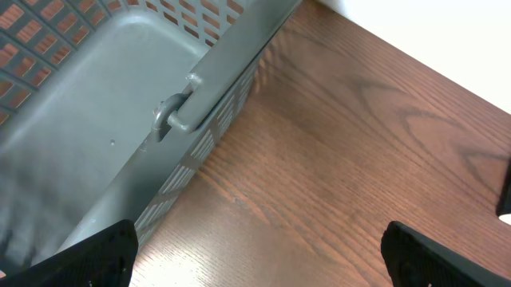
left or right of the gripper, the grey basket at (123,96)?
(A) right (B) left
B
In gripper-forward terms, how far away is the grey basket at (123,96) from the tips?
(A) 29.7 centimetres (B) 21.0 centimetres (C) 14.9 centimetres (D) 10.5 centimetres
A
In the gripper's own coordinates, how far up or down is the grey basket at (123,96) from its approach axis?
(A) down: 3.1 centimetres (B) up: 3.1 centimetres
A
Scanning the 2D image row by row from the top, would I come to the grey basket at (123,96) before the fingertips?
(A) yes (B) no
A
